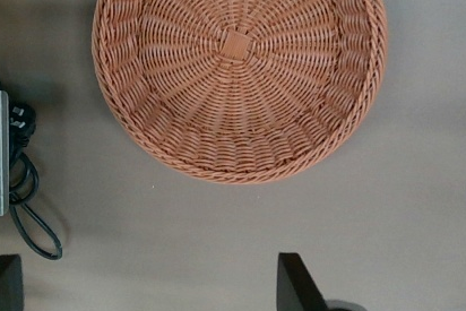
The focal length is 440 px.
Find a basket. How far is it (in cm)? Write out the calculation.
Position in the image: (238, 37)
Opposite edges: (92, 38), (386, 38)
Apparent size = 386 - 92 = 294 px
Actual size ≈ 28.9 cm
Depth = focal length * actual size / apparent size = 440 * 28.9 / 294 = 43.3 cm
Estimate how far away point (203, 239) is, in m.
0.581
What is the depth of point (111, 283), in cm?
61.9
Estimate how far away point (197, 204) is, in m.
0.564
